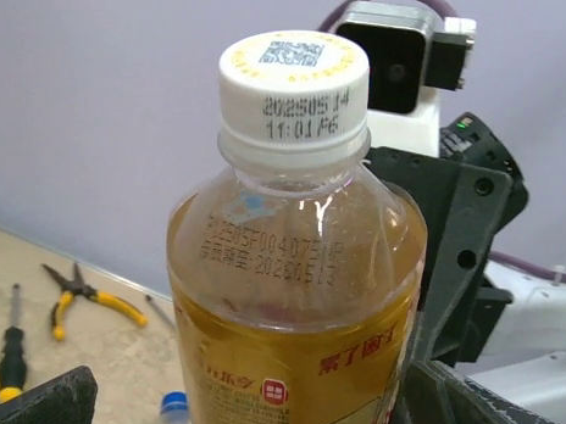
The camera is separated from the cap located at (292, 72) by 9.8cm.
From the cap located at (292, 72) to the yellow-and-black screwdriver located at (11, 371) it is 49.4cm.
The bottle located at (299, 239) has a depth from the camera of 11.0cm.
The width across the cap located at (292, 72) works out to 2.9cm.
